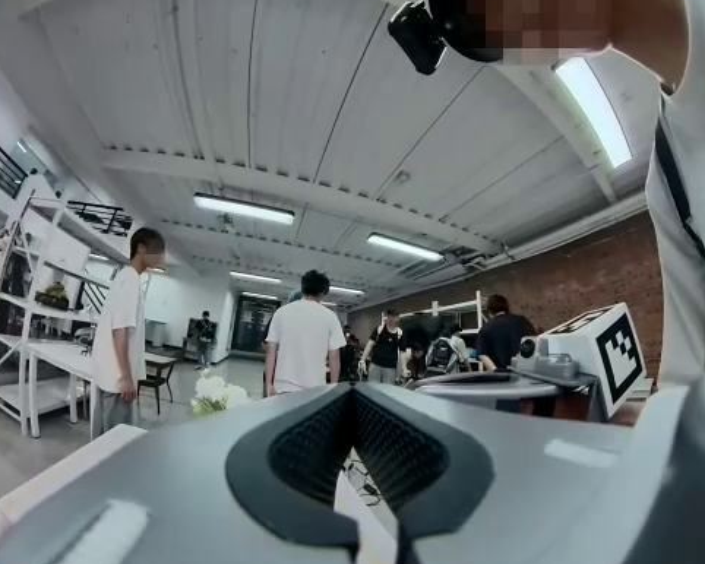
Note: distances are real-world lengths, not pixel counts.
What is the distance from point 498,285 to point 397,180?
2.61 meters

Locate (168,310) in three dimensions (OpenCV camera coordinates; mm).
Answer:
(-4710, 761, 4706)

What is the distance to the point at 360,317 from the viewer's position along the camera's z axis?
5.42 meters

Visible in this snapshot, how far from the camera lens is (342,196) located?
258.2cm

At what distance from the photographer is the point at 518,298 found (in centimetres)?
305.5

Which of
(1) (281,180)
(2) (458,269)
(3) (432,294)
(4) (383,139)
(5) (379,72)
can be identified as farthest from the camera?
(3) (432,294)

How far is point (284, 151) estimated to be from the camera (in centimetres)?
199.6

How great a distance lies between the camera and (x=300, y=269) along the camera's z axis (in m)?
5.35

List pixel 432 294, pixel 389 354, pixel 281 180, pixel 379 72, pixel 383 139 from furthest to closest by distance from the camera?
pixel 432 294, pixel 389 354, pixel 281 180, pixel 383 139, pixel 379 72

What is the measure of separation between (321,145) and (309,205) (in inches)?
41.35

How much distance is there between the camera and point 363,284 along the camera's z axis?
17.201 feet

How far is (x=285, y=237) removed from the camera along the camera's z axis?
12.775 feet

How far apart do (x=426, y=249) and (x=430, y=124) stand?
73.09 inches

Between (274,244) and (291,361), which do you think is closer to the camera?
(291,361)

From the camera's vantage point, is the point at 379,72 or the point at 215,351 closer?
the point at 379,72

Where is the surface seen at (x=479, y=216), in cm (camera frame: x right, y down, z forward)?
(179.7, -92.0, 280.3)

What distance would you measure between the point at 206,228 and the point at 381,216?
129.12 inches

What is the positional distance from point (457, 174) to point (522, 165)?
28.66 inches

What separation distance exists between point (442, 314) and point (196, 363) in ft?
19.87

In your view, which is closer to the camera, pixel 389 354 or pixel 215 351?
pixel 389 354

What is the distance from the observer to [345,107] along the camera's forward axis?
151.0 cm

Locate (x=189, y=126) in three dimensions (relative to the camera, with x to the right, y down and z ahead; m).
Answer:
(-1.598, -1.511, 1.577)

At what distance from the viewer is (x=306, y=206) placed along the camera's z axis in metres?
2.94
